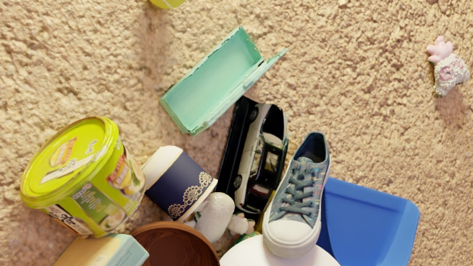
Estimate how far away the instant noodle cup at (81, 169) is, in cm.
81.6
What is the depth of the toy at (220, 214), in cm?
96.1
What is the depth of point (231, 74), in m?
0.912
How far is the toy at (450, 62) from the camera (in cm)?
126.0
